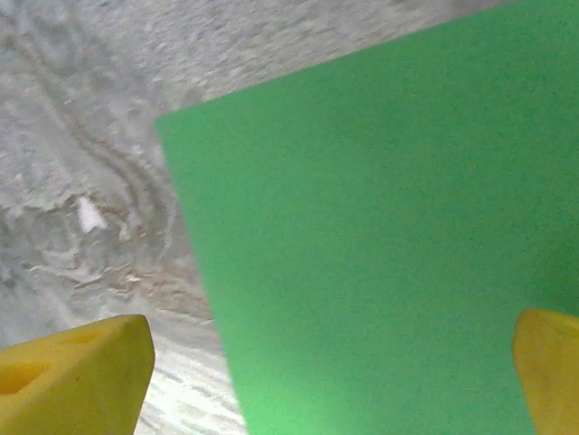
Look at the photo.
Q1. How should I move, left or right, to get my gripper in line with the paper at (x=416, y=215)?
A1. right

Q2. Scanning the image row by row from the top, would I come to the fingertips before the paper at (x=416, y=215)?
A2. no

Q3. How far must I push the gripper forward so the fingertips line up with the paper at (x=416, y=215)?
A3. around 2.9cm

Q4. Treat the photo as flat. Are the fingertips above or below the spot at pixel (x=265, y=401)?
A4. above

